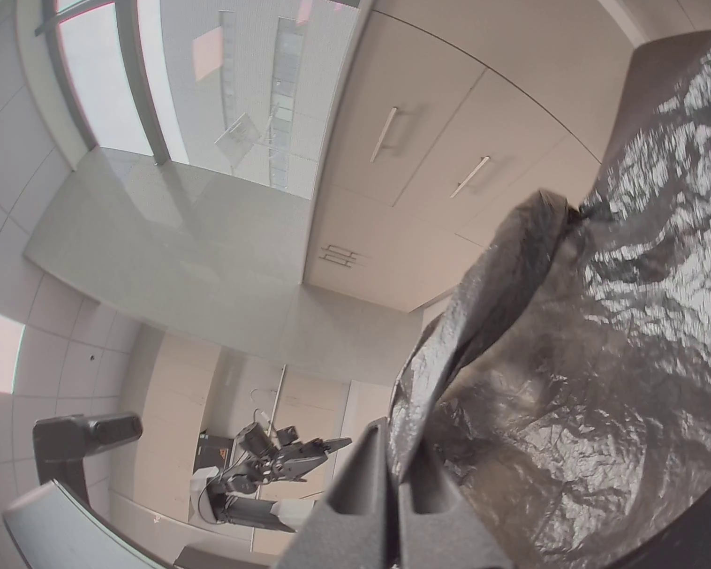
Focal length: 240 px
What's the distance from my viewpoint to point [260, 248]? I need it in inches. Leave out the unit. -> 53.1
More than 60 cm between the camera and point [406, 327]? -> Yep.
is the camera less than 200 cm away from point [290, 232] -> Yep.
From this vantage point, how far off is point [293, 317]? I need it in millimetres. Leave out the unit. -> 1277
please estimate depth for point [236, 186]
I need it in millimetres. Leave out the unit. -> 1430
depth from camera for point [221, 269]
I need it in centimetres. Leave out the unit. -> 124.4
